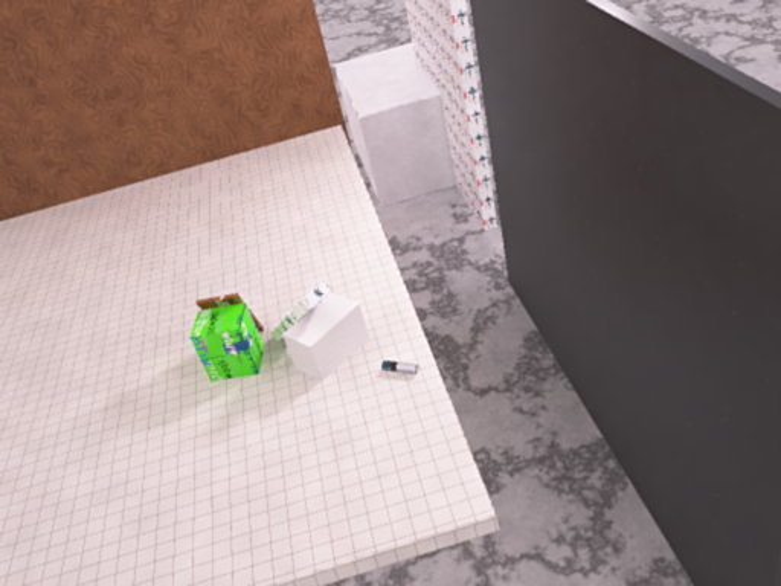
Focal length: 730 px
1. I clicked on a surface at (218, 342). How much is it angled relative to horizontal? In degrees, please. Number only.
90
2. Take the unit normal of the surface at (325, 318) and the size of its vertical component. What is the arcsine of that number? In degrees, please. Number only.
90
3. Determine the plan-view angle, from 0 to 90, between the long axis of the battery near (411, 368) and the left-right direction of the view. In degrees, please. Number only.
22
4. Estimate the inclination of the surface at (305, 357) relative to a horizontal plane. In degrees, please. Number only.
89
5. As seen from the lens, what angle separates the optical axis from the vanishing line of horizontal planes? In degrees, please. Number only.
36
